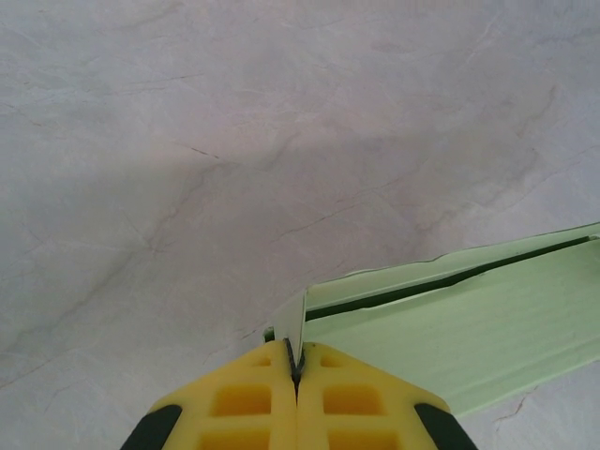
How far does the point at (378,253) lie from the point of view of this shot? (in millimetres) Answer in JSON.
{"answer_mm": 239}
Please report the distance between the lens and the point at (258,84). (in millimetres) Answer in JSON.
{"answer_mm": 262}
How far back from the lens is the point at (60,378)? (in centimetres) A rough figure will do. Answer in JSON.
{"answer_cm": 17}
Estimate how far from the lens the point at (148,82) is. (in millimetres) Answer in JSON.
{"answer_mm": 239}
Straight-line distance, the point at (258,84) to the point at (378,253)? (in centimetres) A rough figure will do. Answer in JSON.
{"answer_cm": 14}
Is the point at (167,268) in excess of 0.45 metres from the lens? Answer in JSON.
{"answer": false}
